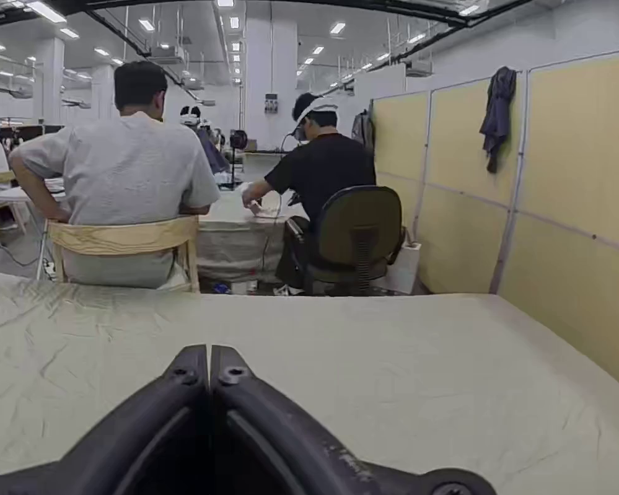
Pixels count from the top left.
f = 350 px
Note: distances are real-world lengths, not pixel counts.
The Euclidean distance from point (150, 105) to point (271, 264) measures 4.2 feet.
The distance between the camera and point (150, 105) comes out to 3.4 feet.
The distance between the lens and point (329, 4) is 17.8 feet.
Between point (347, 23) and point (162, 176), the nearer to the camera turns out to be point (162, 176).
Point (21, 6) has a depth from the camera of 13.1 feet.
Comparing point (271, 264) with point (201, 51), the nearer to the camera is point (271, 264).
